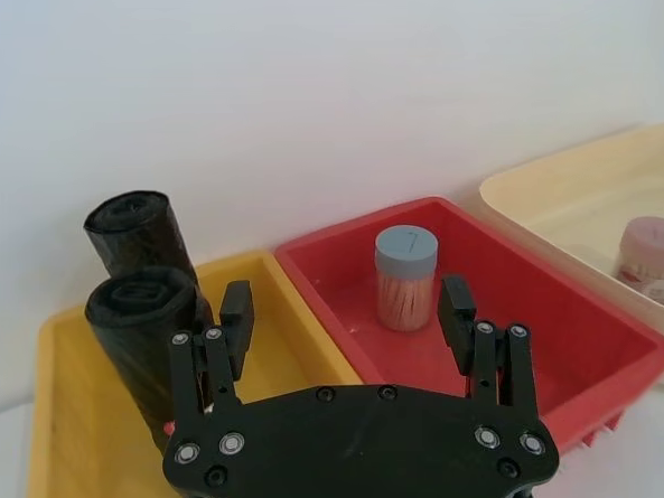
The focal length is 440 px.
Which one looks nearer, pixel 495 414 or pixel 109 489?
pixel 495 414

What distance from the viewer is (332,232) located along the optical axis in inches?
16.05

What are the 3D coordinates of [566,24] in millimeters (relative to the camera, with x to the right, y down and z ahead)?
(234, -225, 433)

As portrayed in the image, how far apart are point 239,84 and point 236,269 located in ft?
0.48

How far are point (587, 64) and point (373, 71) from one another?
10.89 inches

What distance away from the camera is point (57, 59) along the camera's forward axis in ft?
0.85

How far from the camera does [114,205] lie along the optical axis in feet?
0.89

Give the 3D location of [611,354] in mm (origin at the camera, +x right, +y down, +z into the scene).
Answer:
(197, 74, 307)

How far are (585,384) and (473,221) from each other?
0.16m

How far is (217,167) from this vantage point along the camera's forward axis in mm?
334

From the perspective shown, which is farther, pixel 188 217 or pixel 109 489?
pixel 188 217

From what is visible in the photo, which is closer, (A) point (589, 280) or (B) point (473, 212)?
(A) point (589, 280)

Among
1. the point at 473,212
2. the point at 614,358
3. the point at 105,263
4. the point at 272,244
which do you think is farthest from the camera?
the point at 473,212

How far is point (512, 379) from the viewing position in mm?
136

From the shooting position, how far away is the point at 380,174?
16.29 inches

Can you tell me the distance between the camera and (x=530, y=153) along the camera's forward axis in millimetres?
507

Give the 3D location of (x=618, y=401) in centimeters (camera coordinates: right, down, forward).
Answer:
(16.6, 8.8, 25.2)

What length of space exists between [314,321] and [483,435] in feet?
0.70

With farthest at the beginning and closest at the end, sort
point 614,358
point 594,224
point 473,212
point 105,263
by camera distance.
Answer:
1. point 594,224
2. point 473,212
3. point 614,358
4. point 105,263

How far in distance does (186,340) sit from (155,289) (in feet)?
0.21

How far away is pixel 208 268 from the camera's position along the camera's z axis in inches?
14.46

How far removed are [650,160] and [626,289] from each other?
0.37m

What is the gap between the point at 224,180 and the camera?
342 millimetres
